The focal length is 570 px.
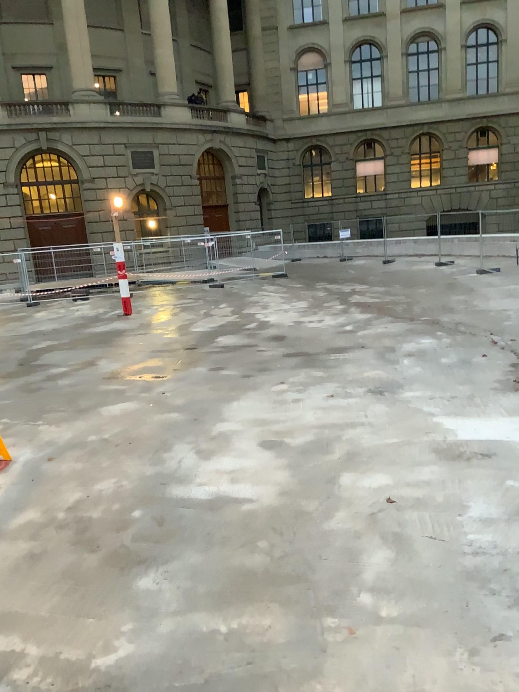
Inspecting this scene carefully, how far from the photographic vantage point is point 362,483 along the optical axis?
14.8 ft

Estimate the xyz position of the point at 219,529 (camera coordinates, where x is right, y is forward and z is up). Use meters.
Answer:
(-0.28, 4.08, -1.36)

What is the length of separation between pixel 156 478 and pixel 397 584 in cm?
230

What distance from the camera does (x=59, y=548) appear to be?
4031 mm

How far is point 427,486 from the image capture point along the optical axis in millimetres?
4371

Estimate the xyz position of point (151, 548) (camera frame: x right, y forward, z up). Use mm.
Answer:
(-734, 3936, -1443)

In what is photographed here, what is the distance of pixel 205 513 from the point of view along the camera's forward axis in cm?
430

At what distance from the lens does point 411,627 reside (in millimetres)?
3021

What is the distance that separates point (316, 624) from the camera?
3121mm

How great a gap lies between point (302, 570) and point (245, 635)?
614 millimetres

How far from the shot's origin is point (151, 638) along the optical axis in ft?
10.2

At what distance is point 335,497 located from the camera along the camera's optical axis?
435 cm

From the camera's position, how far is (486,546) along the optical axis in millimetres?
3623

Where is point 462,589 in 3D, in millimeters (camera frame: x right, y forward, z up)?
(1161, 3266, -1428)
